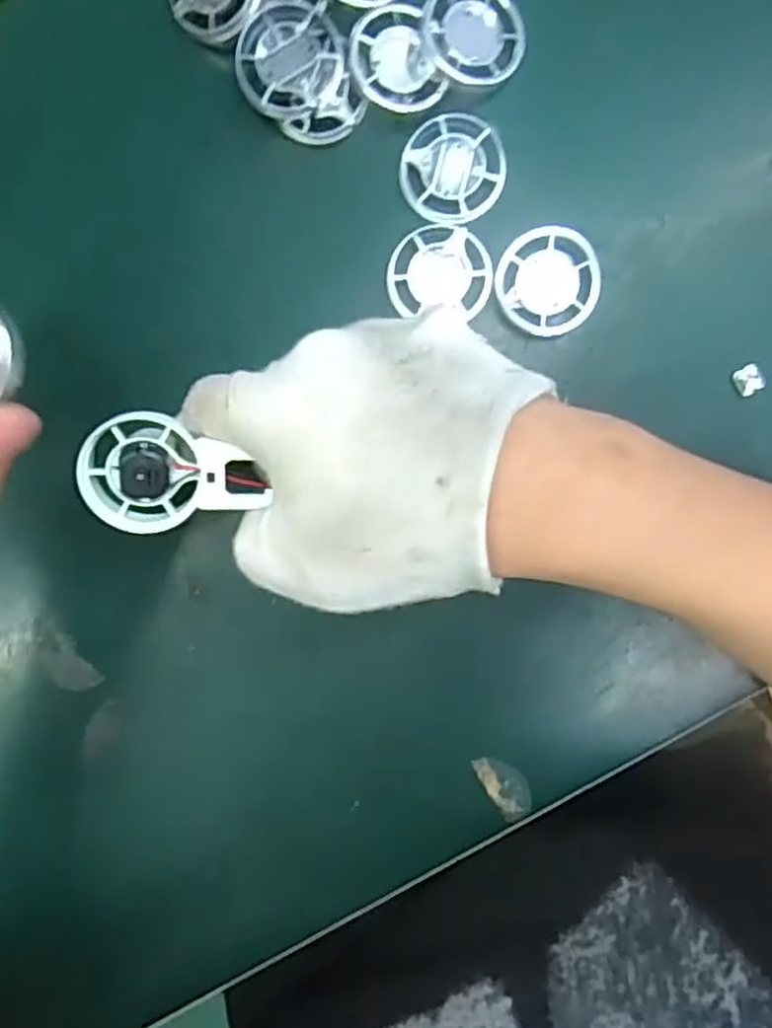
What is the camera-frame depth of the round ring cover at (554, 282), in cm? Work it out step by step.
Edge pixels: (547, 225), (547, 338)
True size parallel to the image plane: about 4.3 cm
Size in pixels = 338 - 225 = 113 px
Focal length: about 750 px
Distance = focal length * true size / size in pixels = 750 * 4.3 / 113 = 28.5 cm
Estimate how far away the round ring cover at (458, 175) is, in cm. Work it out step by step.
Edge pixels: (452, 112), (452, 224)
True size parallel to the image plane: about 4.3 cm
Size in pixels = 224 - 112 = 112 px
Distance = focal length * true size / size in pixels = 750 * 4.3 / 112 = 28.8 cm
